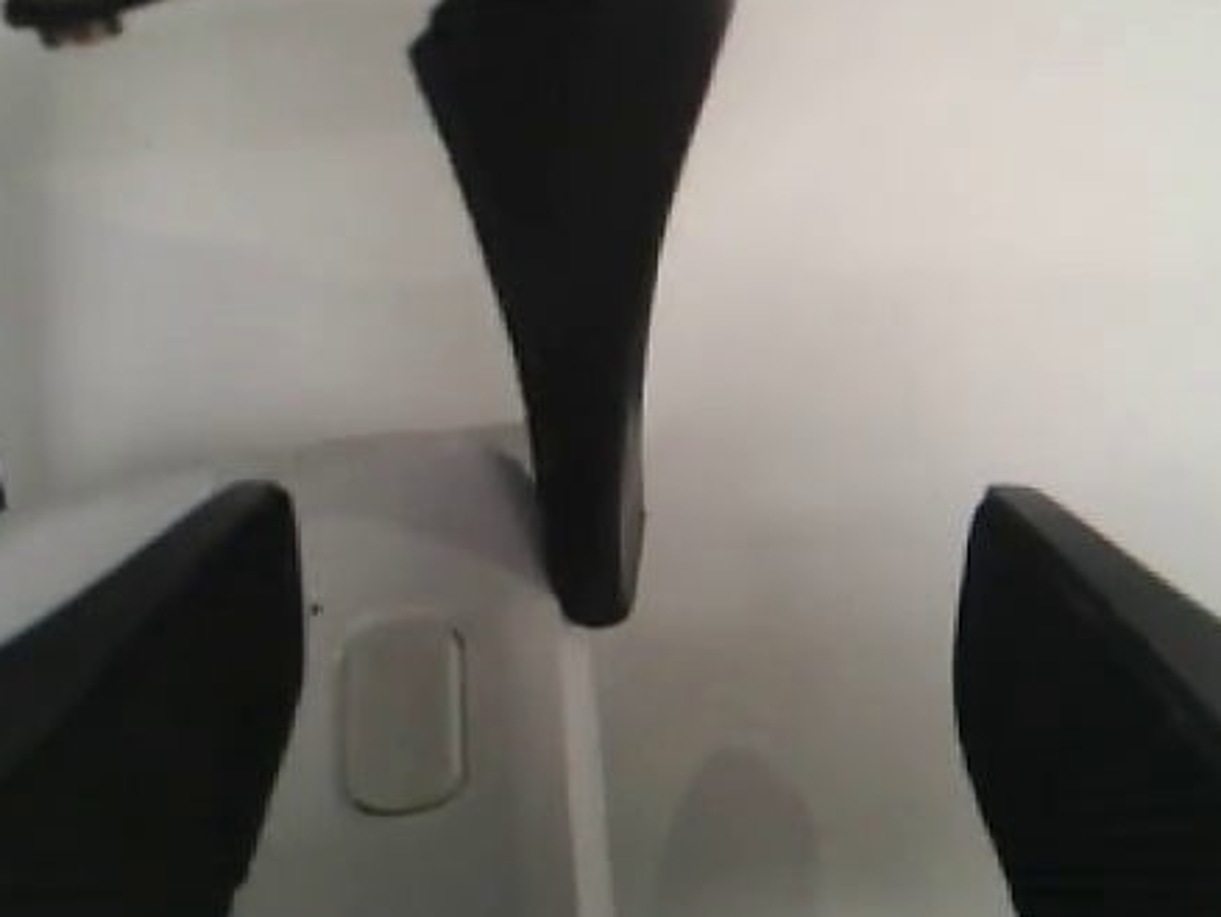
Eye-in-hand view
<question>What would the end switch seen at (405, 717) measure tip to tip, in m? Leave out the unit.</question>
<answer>0.019</answer>
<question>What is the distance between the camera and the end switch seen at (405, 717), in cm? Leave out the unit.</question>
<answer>13.7</answer>
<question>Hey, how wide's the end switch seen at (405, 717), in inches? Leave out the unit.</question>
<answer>0.5</answer>
